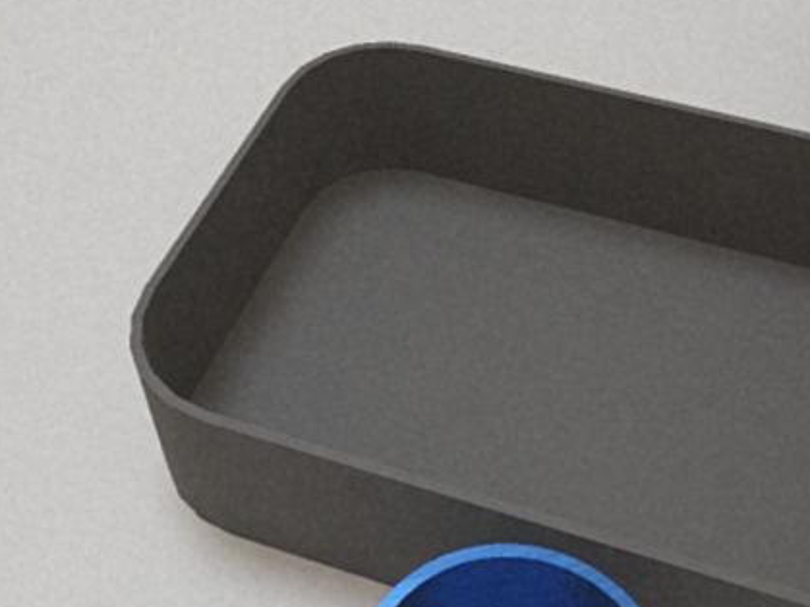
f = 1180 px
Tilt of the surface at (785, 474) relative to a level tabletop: 0°
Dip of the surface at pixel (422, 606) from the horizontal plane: 88°
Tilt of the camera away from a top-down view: 41°
